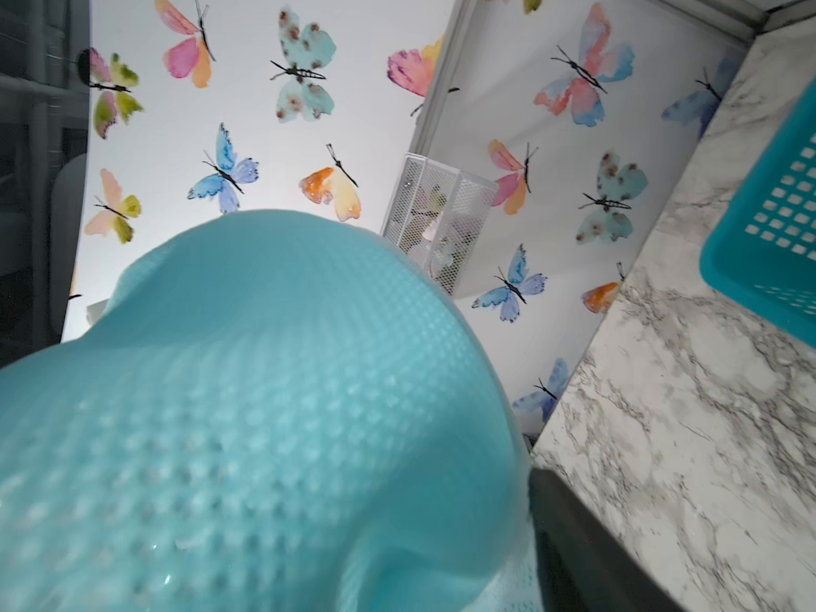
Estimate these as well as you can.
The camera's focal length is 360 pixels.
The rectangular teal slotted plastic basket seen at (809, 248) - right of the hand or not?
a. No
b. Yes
b
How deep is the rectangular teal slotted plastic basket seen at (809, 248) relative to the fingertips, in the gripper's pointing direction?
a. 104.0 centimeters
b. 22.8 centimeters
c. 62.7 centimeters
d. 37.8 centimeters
b
